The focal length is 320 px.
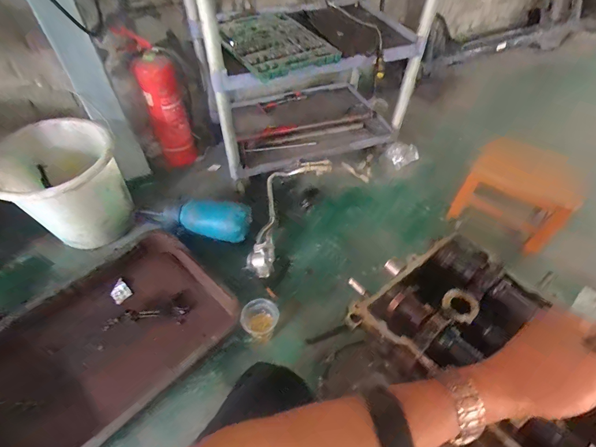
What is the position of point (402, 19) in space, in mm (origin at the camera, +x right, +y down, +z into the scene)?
(500, -976, 1565)

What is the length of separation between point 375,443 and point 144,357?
2.883ft

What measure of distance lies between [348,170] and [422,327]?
88.9 cm

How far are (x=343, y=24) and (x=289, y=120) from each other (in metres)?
0.44

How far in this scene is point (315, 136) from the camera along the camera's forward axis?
1297mm

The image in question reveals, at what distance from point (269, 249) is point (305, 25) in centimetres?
84.6

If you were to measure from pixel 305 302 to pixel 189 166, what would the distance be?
0.69 m

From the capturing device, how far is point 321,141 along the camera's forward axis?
127.7 cm

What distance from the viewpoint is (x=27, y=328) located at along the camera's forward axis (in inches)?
31.19

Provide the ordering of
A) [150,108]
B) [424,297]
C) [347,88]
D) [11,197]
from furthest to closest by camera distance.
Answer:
1. [347,88]
2. [150,108]
3. [11,197]
4. [424,297]

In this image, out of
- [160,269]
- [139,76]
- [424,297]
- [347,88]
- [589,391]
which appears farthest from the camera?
[347,88]

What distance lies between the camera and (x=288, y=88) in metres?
1.40

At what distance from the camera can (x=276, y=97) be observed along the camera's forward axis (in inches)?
54.63

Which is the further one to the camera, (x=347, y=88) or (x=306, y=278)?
(x=347, y=88)

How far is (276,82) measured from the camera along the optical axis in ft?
4.41

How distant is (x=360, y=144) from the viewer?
1.28m

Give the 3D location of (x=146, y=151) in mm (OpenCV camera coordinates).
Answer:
(-509, -244, 1097)

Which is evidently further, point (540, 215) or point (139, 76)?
point (540, 215)

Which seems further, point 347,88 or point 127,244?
point 347,88

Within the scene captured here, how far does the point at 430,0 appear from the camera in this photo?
98.0 centimetres

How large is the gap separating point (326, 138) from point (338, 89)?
0.38m

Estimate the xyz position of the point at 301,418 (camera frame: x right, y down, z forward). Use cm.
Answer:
(0.3, 15.2, 24.6)

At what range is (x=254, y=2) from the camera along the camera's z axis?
53.28 inches
